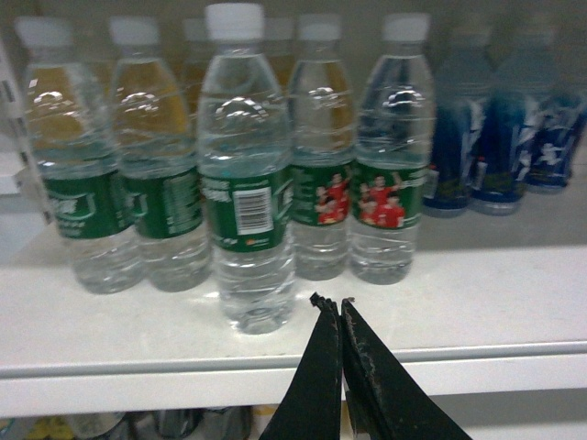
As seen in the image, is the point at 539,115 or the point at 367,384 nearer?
the point at 367,384

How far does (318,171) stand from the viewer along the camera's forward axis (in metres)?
0.30

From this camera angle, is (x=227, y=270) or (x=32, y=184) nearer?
(x=227, y=270)

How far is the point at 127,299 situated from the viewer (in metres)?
0.33

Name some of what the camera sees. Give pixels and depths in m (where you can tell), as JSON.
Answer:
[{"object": "white shelf", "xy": [477, 303], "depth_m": 0.326}, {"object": "water bottle", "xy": [246, 175]}]

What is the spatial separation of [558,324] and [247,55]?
0.32 m

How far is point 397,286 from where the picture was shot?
0.35 metres

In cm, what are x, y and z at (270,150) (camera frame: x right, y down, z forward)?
(-1.9, -4.9, 22.8)

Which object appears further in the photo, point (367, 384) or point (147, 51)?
point (147, 51)

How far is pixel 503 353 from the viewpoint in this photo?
0.28 m

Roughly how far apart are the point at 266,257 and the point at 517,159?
35.1 cm

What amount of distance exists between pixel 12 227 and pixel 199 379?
0.51 meters

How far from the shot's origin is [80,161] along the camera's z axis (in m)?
0.28

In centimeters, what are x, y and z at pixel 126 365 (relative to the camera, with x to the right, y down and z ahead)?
(-12.9, 10.1, 26.9)

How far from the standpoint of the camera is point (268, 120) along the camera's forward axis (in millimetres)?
225

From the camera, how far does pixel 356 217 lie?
1.074ft

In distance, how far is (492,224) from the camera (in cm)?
45.4
